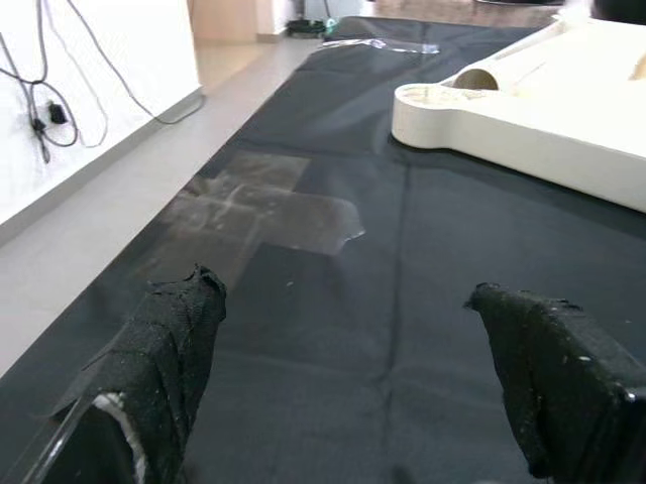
Q: Of the surface at (595,445) and the surface at (73,355), which is a longer way from the camera? Reply in plain English.
A: The surface at (73,355), by depth.
Q: Relative to the camera, is the surface at (254,182) farther off than the surface at (318,362)? Return a boolean.
A: True
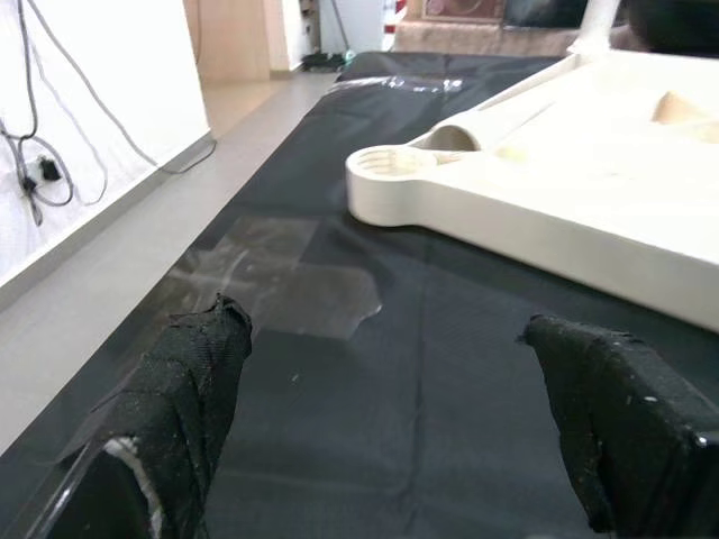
Q: Of the surface at (157,348) and the surface at (344,231), which is a longer way from the camera? Reply in plain English.
A: The surface at (344,231), by depth.
Q: Relative to the camera, is the surface at (219,248) farther off than the surface at (328,486)? Return a boolean.
A: True
